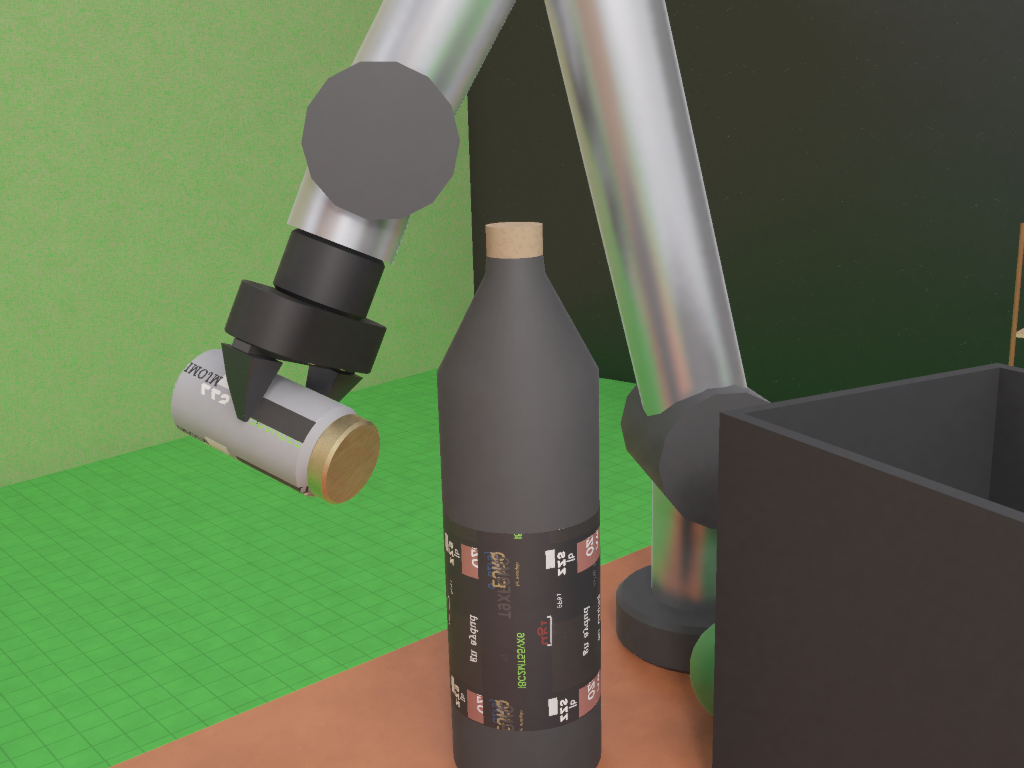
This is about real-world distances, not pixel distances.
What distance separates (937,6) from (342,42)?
1918 millimetres

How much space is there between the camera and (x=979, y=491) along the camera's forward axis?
24.93 inches

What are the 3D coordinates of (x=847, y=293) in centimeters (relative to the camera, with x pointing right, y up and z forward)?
(105.5, 28.5, 341.2)

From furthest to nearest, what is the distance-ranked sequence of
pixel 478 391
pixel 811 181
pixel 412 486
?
pixel 811 181 → pixel 412 486 → pixel 478 391

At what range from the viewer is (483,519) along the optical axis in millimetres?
569

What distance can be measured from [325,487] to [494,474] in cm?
14.0

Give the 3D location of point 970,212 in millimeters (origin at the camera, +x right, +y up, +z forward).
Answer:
(1320, 494, 3124)

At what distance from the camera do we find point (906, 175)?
3220 millimetres

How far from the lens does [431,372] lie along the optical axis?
4.27 metres

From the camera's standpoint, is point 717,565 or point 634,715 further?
point 634,715

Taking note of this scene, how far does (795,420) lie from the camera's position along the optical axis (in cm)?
55.6

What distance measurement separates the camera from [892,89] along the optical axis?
319.7 cm

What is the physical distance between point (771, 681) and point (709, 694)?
0.12 metres

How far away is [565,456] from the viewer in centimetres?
56.3

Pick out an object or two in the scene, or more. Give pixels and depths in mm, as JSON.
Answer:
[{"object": "bottle", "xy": [521, 519], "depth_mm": 563}]

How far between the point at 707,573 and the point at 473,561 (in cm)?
21.8

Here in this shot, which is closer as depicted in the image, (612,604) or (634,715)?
(634,715)

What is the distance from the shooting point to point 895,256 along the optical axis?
3290 millimetres
